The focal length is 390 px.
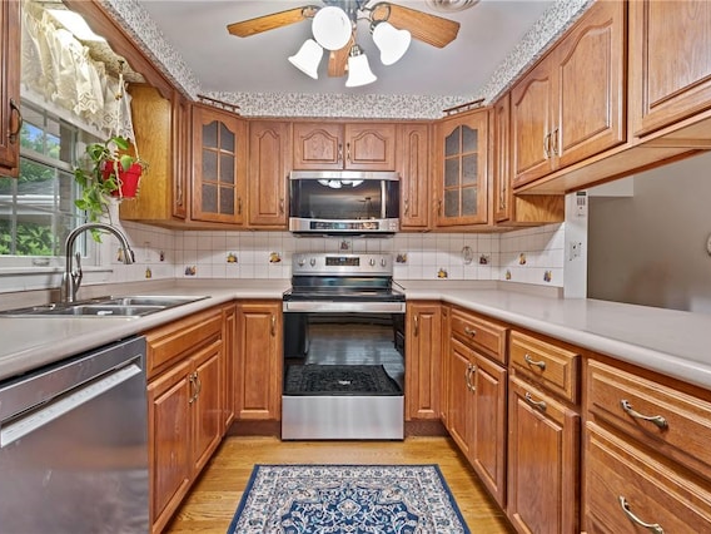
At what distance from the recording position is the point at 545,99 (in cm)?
179

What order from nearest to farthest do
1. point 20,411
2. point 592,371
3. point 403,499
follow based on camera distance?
1. point 20,411
2. point 592,371
3. point 403,499

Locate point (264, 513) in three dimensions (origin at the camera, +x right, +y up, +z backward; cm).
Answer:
(-37, -101, -159)

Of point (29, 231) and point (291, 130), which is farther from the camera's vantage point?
point (291, 130)

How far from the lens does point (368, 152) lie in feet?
8.56

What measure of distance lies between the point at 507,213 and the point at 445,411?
3.86ft

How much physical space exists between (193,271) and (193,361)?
4.33ft

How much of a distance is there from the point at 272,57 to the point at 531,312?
6.30 feet

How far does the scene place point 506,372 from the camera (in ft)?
5.00

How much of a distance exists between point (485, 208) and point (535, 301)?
692 millimetres

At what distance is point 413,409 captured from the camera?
7.55 feet

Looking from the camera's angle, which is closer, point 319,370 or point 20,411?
point 20,411

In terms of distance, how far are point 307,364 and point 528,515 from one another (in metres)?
1.32

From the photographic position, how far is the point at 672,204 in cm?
349

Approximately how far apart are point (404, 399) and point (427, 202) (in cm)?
127

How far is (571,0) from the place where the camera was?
1563 millimetres

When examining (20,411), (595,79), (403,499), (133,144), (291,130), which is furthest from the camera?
(291,130)

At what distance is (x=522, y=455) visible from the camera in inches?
54.0

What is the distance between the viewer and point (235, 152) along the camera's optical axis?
2.54 metres

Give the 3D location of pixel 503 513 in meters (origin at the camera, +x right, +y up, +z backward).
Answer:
(0.61, -1.01, -1.62)

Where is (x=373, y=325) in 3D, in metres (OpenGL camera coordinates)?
(0.10, -0.34, -2.28)

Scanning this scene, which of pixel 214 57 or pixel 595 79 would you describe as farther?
pixel 214 57

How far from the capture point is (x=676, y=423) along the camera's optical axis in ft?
2.53
